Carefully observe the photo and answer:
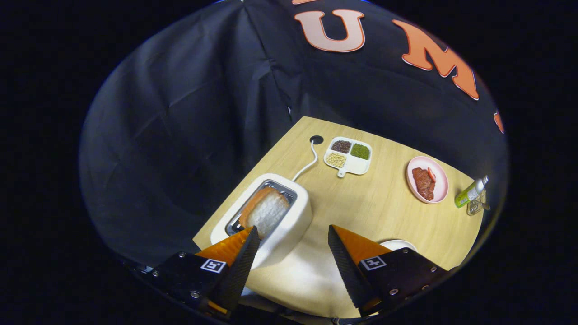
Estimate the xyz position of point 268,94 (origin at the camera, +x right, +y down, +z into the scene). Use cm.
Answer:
(-14.4, -50.2, 76.8)

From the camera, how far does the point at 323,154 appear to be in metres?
0.525

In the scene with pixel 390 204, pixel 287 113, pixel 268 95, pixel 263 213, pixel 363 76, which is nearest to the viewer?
pixel 263 213

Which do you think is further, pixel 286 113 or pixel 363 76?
pixel 286 113

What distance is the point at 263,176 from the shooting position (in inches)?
11.79

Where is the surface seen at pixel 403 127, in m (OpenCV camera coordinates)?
(0.487, -0.207, 0.495)

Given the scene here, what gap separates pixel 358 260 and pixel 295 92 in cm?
93.6

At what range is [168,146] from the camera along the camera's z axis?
0.467m

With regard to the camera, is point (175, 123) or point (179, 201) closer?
point (175, 123)

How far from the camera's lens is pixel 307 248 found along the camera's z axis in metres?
0.333

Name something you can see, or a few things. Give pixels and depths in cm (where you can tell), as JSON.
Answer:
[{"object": "white cord", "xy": [310, 162]}, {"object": "silver cap", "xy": [485, 179]}, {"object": "white divided tray", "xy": [356, 168], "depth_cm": 44.8}, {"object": "table", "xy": [379, 212], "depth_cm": 35.2}, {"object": "toaster", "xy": [289, 225], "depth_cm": 22.5}, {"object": "pink plate", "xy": [440, 180]}]

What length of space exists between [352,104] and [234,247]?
2.506 ft

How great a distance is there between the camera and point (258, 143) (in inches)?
37.11

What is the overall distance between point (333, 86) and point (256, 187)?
0.673 meters

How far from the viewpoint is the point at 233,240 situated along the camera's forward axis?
0.110 metres

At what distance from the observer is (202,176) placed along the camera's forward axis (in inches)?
27.06

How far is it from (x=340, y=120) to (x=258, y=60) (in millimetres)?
615

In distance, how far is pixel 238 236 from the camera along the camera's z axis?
11.9cm
